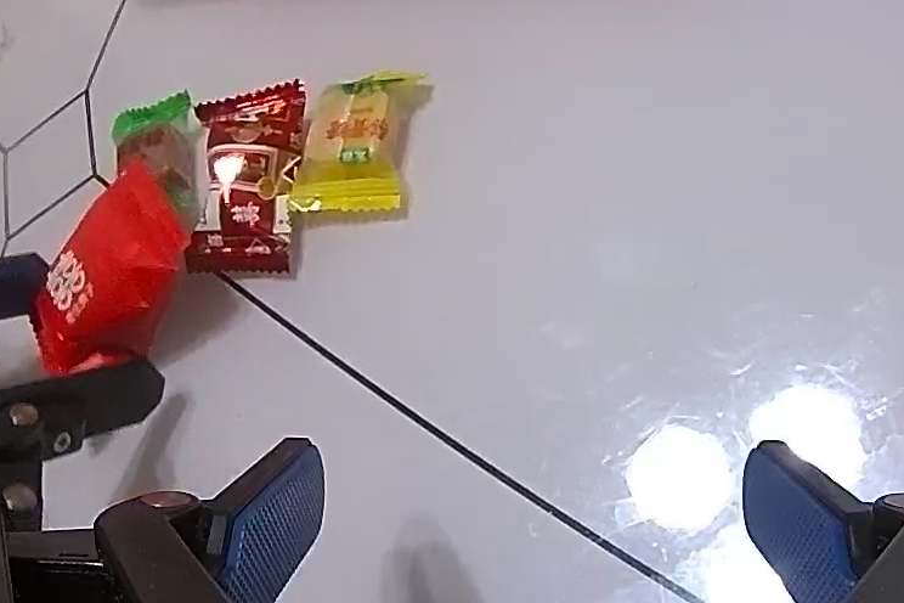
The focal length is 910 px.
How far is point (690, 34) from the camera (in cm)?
23.3
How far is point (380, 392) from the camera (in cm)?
21.5
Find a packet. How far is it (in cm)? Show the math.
Pixel: (350, 168)
Edges: (345, 212), (369, 75)
Span in the image = sqrt((369 - 345)**2 + (212 - 75)**2) = 139 px
Real span ~ 3.8 cm
Distance from the camera = focal length * real span / span in the image = 910 * 3.8 / 139 = 24.9 cm
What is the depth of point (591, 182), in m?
0.223
